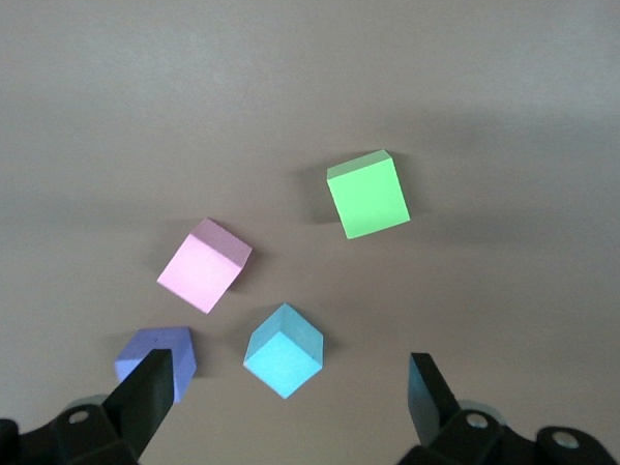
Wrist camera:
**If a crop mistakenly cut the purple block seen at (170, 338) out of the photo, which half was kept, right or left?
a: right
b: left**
a

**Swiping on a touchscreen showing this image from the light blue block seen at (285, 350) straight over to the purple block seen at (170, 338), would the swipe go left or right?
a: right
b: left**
b

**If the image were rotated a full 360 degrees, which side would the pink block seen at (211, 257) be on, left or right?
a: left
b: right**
a

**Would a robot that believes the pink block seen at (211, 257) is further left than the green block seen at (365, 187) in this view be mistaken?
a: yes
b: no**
b

